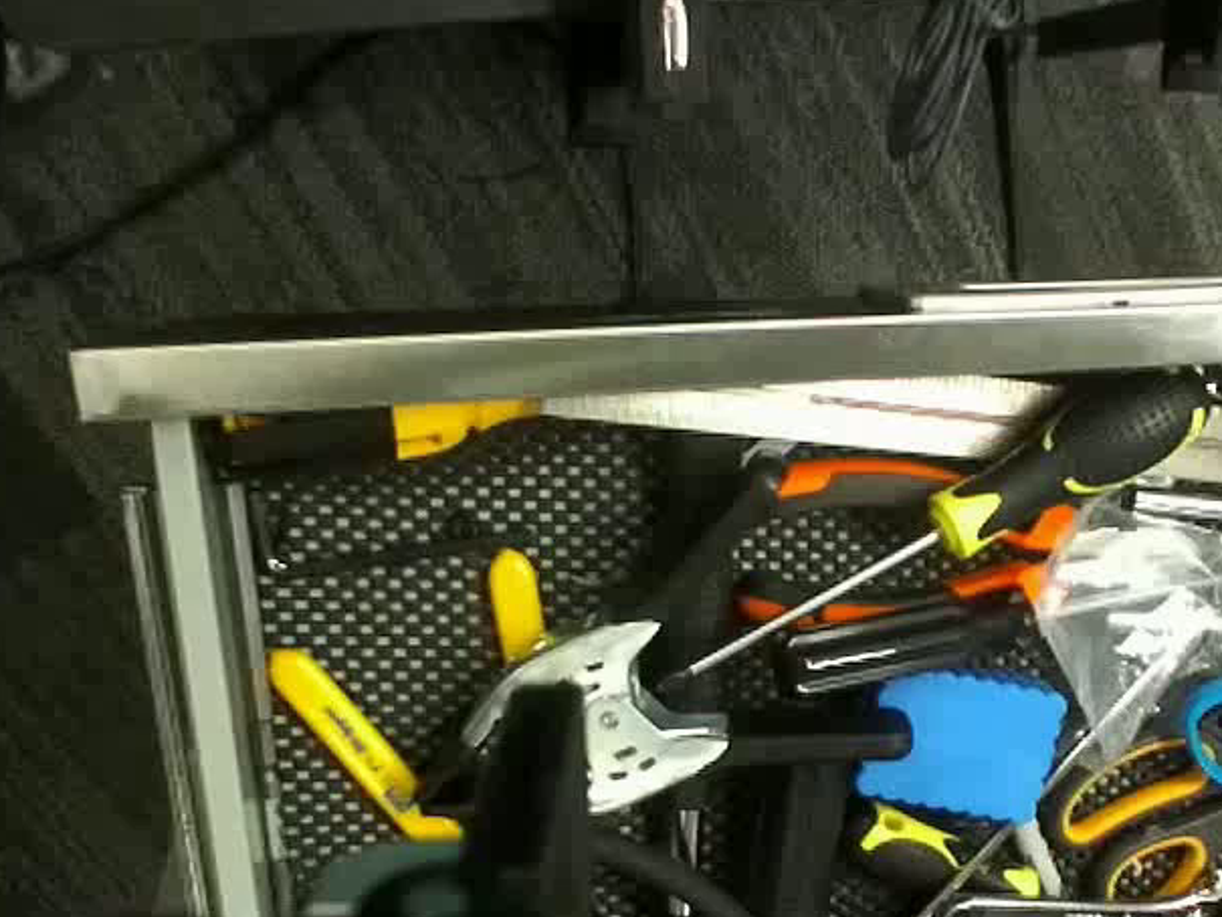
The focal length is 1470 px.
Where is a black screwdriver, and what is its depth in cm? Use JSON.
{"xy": [1128, 419], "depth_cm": 46.3}
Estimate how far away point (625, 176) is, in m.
1.203
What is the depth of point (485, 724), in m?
0.451
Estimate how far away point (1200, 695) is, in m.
0.516
